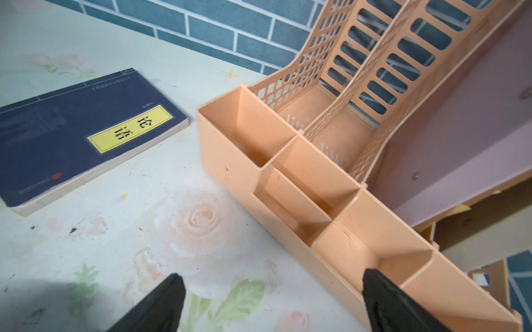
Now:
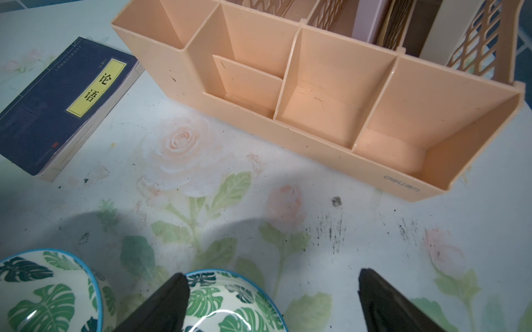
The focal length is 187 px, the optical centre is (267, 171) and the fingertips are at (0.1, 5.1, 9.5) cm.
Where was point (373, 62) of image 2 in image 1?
[411, 242]
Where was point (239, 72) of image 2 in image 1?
[290, 190]
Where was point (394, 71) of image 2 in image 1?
[431, 263]
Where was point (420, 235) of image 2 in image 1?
out of view
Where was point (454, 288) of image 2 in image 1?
out of view
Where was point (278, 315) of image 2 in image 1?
out of view
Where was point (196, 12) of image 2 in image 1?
[269, 125]
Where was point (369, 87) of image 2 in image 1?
[397, 251]
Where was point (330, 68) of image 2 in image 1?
[370, 223]
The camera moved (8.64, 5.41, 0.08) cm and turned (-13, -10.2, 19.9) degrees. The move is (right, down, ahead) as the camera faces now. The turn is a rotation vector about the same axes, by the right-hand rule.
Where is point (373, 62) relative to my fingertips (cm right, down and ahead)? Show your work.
In image 1: (411, 242)
Lens distortion: small
With the camera's turn undone = (411, 242) rotated by (13, 10.2, -19.9) degrees = (478, 140)
Disparity in x = 478 - 373 = 105 px
Pixels from centre = 478 - 267 = 211 px
Depth = (focal length · move right - pixels from centre · move ahead) / disparity = (187 · 8.64 - 211 · 0.08) / 105 = (1615.68 - 16.88) / 105 = 1598.8 / 105 = 15.2 cm
Right of the camera ≈ 8.6 cm
Down from the camera ≈ -8.2 cm
From the fingertips = (right, down, depth) - fingertips = (8.6, -8.2, 15.2) - (0.1, 5.1, 9.5) = (8.5, -13.3, 5.7) cm
Between the fingers? no
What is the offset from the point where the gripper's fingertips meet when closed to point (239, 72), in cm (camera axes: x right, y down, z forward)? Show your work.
In image 1: (290, 190)
Lens distortion: small
With the camera's turn undone = (290, 190) rotated by (13, 10.2, -19.9) degrees = (323, 133)
Disparity in x = 323 - 239 = 84 px
Pixels from centre = 323 - 267 = 56 px
Depth = (focal length · move right - pixels from centre · move ahead) / disparity = (187 · 8.64 - 56 · 0.08) / 84 = (1615.68 - 4.48) / 84 = 1611.2 / 84 = 19.2 cm
Right of the camera ≈ -2.9 cm
Down from the camera ≈ -9.5 cm
From the fingertips = (right, down, depth) - fingertips = (-2.9, -9.5, 19.2) - (0.1, 5.1, 9.5) = (-3.0, -14.6, 9.7) cm
Between the fingers? no
